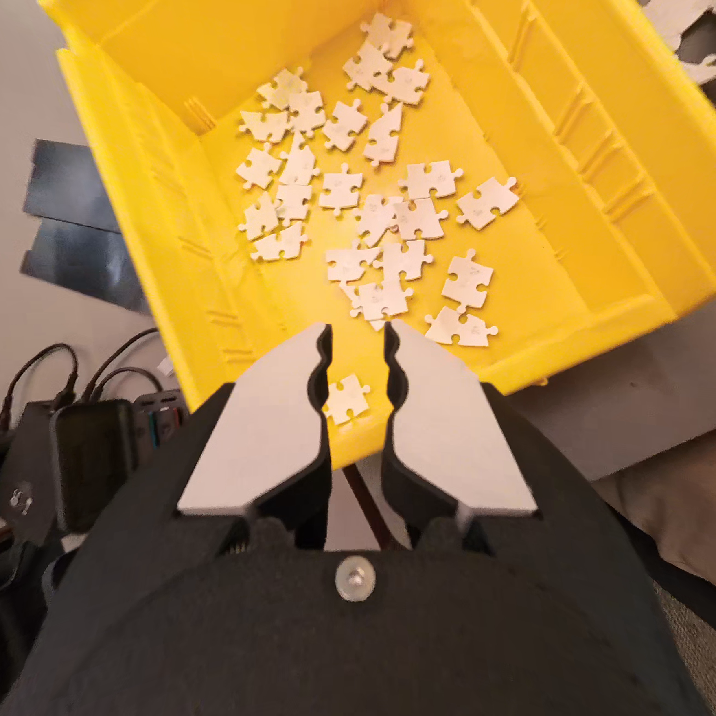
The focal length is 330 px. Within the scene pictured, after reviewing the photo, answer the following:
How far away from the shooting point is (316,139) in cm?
24.0

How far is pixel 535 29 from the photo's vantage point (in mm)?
142

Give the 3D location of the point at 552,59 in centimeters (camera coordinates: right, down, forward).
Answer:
(8.6, -13.3, 14.2)

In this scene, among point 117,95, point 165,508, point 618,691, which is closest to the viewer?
point 618,691

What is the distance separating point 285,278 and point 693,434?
10.60 inches

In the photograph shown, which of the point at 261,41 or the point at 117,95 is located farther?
the point at 261,41

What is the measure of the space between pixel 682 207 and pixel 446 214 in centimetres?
11.8

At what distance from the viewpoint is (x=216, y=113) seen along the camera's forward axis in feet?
0.831

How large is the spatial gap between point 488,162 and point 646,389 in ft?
0.557

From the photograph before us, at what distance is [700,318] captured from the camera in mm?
188

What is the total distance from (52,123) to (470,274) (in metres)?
0.420

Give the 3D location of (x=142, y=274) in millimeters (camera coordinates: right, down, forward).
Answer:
(-100, -39, 150)

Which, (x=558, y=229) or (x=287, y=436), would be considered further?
(x=558, y=229)

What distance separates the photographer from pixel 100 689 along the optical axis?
0.040 meters

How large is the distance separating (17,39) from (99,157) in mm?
350

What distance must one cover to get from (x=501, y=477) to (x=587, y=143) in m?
0.161

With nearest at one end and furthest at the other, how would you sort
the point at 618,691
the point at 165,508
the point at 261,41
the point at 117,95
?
the point at 618,691
the point at 165,508
the point at 117,95
the point at 261,41

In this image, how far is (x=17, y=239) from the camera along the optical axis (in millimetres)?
319

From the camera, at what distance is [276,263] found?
0.244 metres

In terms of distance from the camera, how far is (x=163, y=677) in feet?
0.135

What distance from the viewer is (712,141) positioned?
10.4 centimetres

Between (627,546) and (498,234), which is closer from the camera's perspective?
(627,546)

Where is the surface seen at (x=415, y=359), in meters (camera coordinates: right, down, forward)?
(0.018, 0.000, 0.103)
